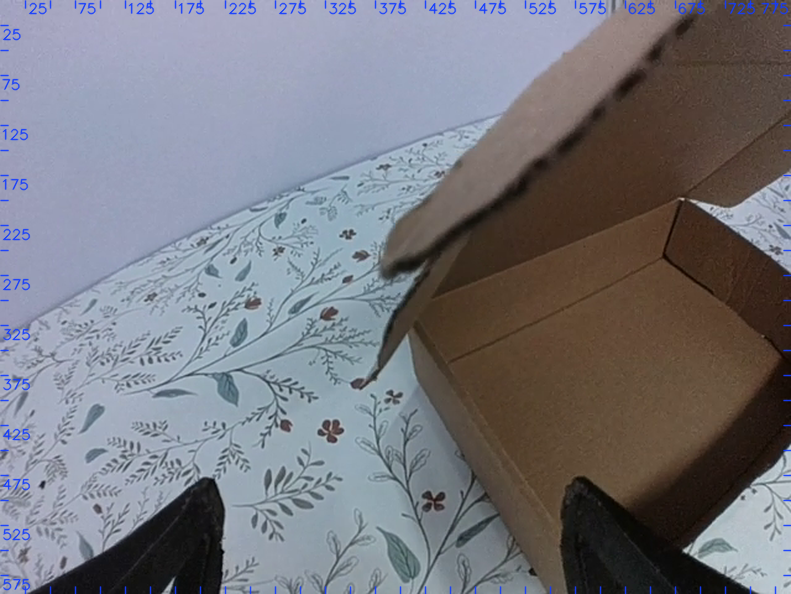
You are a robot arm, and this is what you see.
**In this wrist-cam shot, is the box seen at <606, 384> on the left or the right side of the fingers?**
Right.

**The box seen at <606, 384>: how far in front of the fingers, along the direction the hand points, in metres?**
0.137 m.

